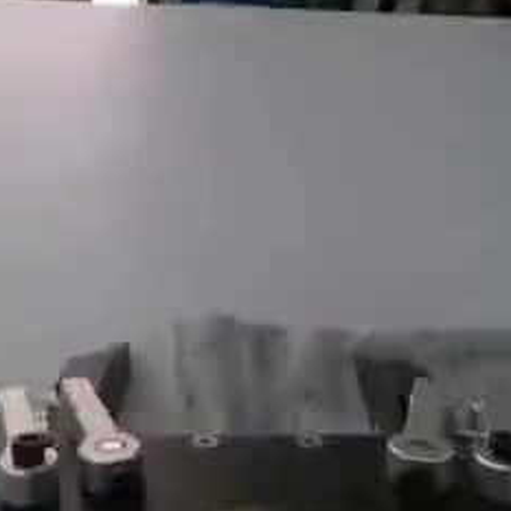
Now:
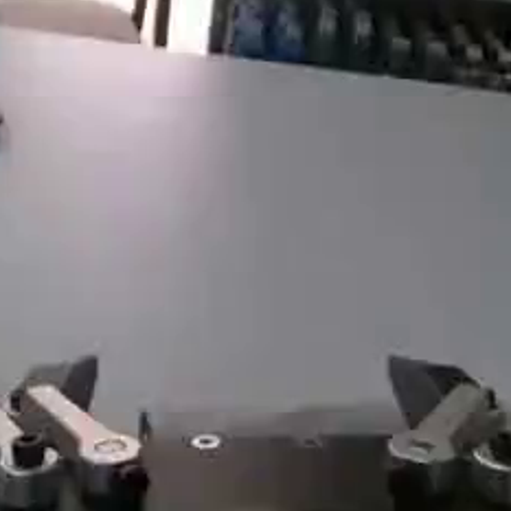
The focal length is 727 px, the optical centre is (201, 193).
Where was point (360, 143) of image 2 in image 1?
[465, 154]
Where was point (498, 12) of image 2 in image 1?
out of view
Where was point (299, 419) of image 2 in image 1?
out of view
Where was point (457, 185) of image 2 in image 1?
out of view
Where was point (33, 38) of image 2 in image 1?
out of view
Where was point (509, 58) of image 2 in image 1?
out of view
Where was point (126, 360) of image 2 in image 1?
out of view
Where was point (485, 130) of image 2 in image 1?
out of view
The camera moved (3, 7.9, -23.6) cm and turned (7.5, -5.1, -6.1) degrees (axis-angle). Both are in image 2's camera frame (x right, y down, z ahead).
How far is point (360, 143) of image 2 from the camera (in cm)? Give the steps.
Match in image 1: (465, 154)
Lens distortion: small
Without the rotation = (465, 154) rotated by (-7.5, 5.1, 6.1) degrees = (540, 283)
Shift in x = 540 − 360 = 180 px
Pixels from centre = 540 − 201 = 339 px
Depth = (focal length × move right − pixels from centre × move ahead) / shift = (727 × 3 − 339 × (-23.6)) / 180 = (2181 − (-8000.4)) / 180 = 10181.4 / 180 = 56.6 cm
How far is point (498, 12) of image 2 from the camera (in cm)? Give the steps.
Match in image 1: out of view, so can't triangulate
Depth ≈ 155.3 cm
